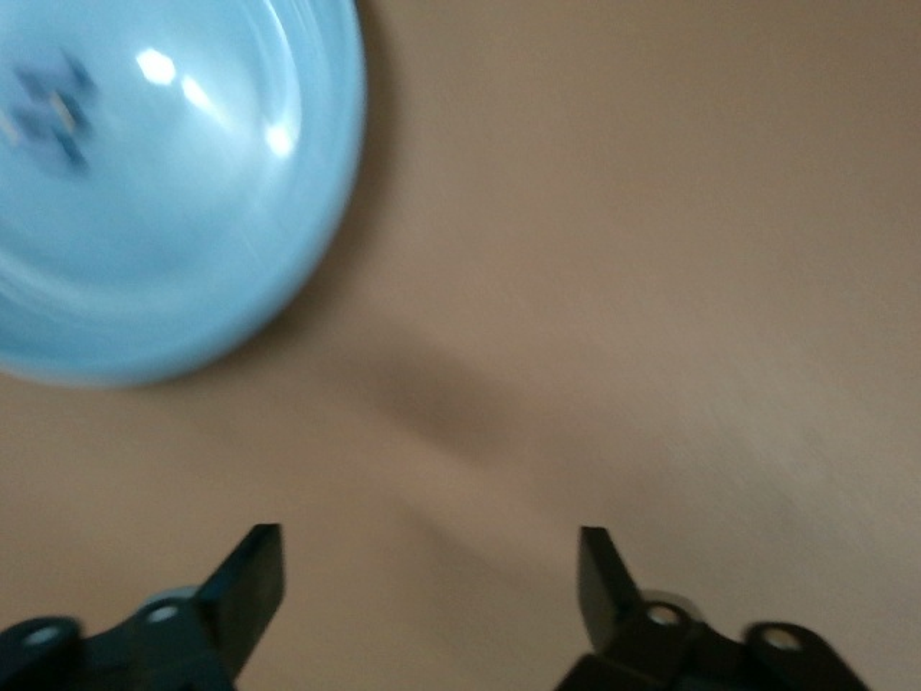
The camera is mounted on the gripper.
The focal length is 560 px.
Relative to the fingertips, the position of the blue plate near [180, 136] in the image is higher.
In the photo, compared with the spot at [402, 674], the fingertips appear higher.
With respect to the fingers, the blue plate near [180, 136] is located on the left.
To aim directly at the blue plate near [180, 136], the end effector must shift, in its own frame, up.
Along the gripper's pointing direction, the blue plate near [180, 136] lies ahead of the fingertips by 5cm.
